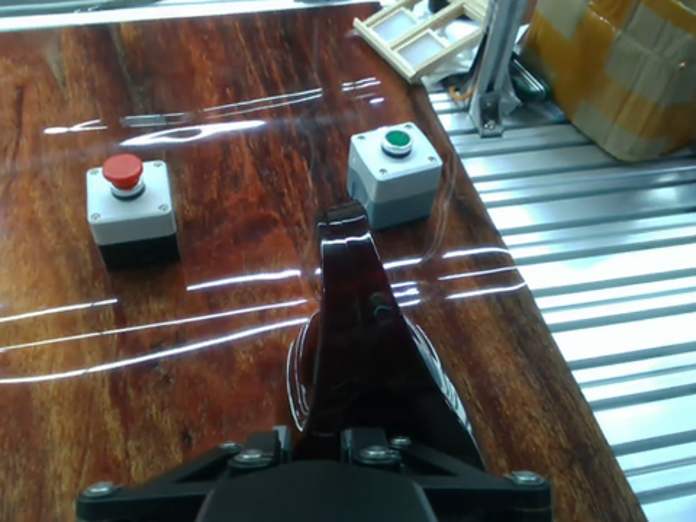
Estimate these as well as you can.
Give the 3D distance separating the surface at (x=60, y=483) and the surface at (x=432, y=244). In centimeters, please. 39.7 cm
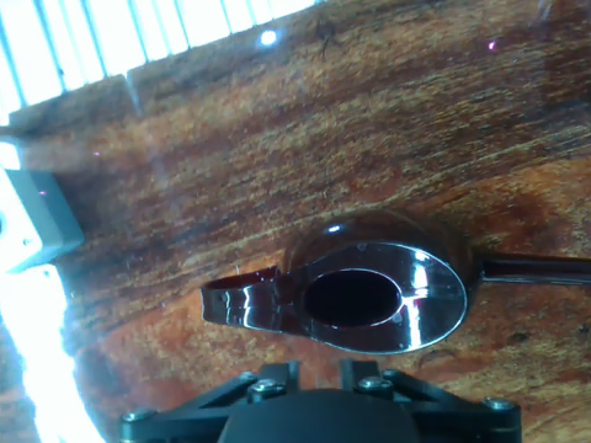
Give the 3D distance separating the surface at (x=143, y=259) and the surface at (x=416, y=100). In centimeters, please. 28.2 cm
